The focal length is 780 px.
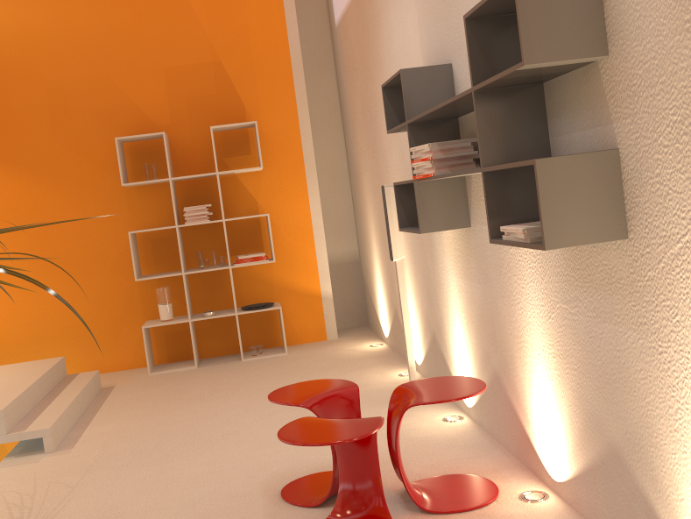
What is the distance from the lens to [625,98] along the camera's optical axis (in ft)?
7.15

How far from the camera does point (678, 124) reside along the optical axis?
195 centimetres

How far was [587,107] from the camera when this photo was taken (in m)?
2.41

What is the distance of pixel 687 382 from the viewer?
6.83 feet

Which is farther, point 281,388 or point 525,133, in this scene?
point 281,388

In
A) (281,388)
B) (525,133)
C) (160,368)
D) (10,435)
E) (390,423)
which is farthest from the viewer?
(160,368)

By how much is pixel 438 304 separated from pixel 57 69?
13.4 feet

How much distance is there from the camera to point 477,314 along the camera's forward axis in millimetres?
3870

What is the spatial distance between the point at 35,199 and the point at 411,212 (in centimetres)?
391

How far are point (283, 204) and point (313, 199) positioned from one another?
0.27 metres

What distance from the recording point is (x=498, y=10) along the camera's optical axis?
8.52ft

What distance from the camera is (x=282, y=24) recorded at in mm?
6853

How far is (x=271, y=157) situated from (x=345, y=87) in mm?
904

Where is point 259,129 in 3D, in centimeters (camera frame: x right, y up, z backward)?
(-77, 116, -688)

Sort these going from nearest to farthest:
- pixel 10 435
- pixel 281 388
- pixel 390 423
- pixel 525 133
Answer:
pixel 525 133 < pixel 390 423 < pixel 281 388 < pixel 10 435

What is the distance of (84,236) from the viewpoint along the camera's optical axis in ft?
22.1

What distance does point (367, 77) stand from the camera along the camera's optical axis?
19.1 feet

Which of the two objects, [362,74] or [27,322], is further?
[27,322]

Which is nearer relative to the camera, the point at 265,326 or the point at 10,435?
the point at 10,435

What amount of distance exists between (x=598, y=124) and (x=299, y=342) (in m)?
4.98

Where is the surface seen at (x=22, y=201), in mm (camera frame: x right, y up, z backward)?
(-2804, 505, -6633)

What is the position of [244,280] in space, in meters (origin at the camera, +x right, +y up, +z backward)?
(-0.91, -0.19, -6.95)

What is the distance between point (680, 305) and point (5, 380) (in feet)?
15.5
